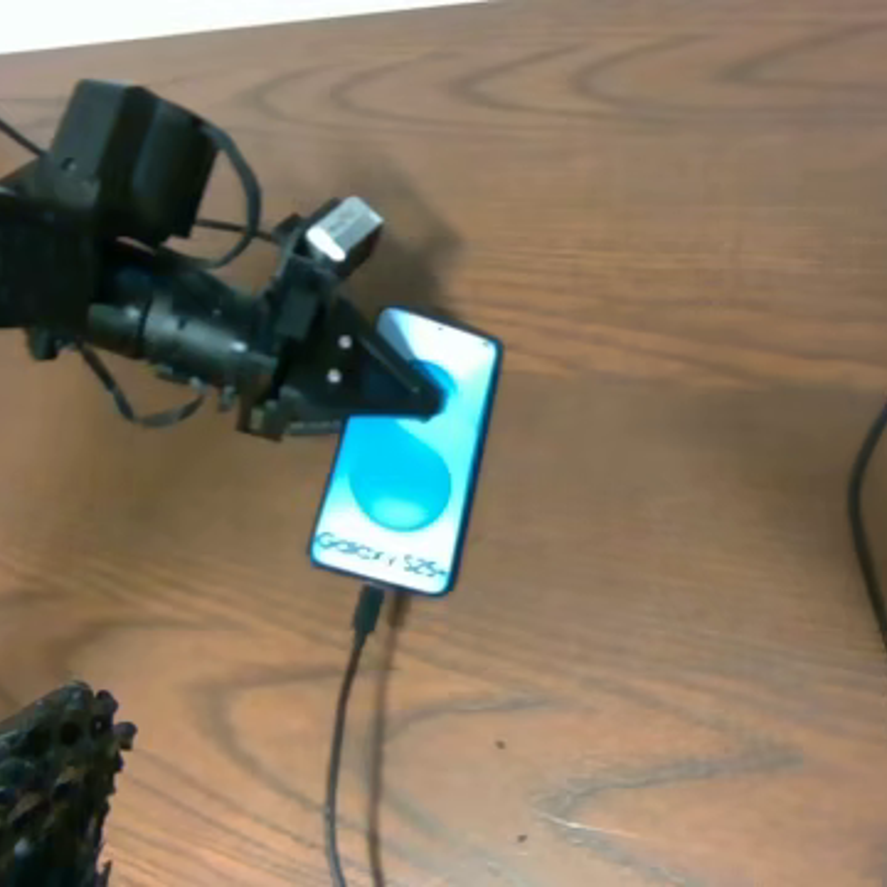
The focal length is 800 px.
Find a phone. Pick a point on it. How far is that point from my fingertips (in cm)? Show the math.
Where the fingertips would meet: at (478, 732), depth ~ 9.5 cm
Phone: at (407, 459), depth ~ 43.9 cm
Forward = object depth - fingertip depth = 43.9 - 9.5 = 34.4 cm
Right of the fingertips ~ -3.9 cm
Down from the fingertips ~ -2.4 cm
Total distance = sqrt(forward**2 + right**2 + down**2) = sqrt(34.4**2 + (-3.9)**2 + (-2.4)**2) = 34.7 cm
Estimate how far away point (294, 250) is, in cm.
42.1
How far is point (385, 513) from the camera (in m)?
0.43
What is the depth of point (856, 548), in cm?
37.1
